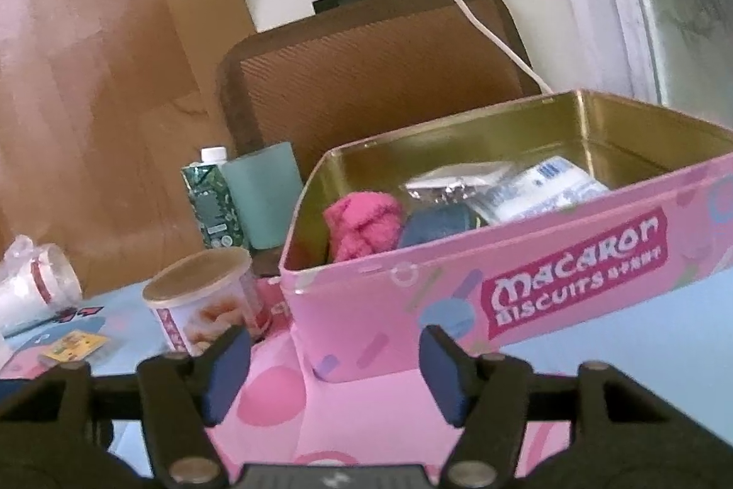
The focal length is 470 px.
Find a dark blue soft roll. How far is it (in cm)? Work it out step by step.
Position in the image: (436, 223)
Opposite edges: (402, 231), (475, 211)
Size in the image = sqrt((475 - 402)^2 + (231 - 211)^2) = 76 px
Real size ≈ 5.3 cm
Distance = focal length * real size / size in the image = 470 * 5.3 / 76 = 32.8 cm
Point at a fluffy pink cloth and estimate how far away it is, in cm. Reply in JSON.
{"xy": [362, 223], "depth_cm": 32.3}
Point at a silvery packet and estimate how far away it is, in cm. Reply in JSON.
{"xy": [448, 189], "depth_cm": 31.2}
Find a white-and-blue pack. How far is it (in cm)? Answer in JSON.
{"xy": [540, 192], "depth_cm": 31.8}
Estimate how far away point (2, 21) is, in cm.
45.0
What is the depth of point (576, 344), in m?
0.20
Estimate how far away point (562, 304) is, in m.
0.21
